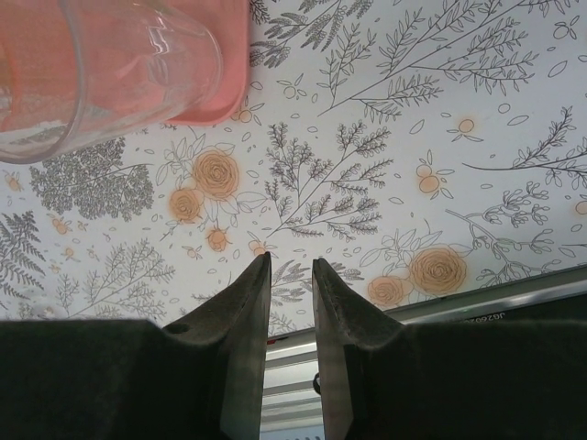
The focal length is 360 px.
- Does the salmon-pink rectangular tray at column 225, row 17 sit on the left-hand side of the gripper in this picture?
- yes
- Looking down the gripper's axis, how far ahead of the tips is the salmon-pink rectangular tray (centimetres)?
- around 17.0 centimeters
